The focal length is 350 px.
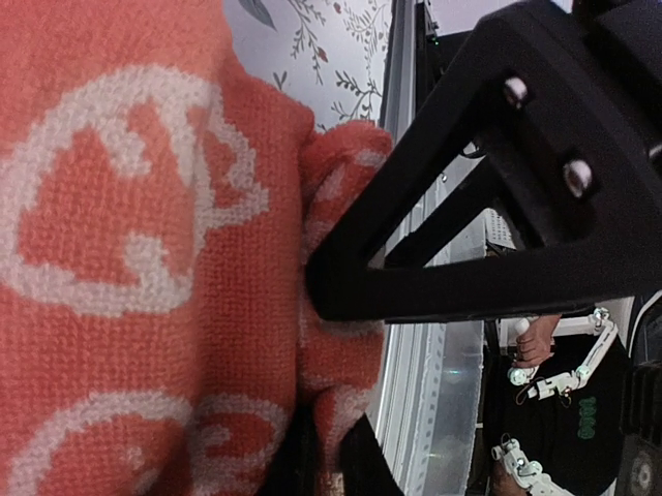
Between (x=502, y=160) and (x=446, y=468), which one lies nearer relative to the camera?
(x=502, y=160)

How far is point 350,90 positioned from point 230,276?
0.123 metres

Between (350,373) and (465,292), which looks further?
(350,373)

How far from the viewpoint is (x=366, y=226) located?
0.077m

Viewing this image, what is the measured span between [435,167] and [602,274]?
41 millimetres

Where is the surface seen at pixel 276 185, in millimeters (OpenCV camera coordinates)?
(-11, -12, 72)

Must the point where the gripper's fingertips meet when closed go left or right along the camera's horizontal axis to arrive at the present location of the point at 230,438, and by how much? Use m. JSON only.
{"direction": "left", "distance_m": 0.020}

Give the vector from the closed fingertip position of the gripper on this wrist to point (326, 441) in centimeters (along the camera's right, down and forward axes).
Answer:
(-0.1, -0.6, -2.0)

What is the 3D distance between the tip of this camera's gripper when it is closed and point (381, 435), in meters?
0.090

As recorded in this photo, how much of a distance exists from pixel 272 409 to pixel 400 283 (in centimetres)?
3.9

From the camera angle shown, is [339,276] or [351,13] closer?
[339,276]

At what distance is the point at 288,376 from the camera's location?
74mm

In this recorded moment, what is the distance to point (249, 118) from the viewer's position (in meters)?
0.067

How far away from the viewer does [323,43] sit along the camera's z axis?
0.137 m

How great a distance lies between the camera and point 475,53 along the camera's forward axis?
6.1cm

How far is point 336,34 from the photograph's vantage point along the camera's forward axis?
0.149 meters

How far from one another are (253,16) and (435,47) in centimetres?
26.6

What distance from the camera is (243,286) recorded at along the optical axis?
6.7cm

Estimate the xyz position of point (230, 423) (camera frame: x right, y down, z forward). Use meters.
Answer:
(-0.020, 0.037, 0.064)

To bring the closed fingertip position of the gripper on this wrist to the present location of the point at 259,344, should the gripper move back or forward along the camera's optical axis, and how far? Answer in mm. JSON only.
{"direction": "back", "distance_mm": 25}

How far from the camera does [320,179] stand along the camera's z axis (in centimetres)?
8.3

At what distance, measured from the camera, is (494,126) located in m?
0.070

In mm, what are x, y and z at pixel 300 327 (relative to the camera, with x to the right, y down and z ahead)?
(-7, 20, 82)

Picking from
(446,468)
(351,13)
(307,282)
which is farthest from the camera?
(446,468)

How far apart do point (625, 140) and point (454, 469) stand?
462 millimetres

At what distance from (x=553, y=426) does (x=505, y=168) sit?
0.884 m

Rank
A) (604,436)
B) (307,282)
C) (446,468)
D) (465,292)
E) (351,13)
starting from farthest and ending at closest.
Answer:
(604,436), (446,468), (351,13), (307,282), (465,292)
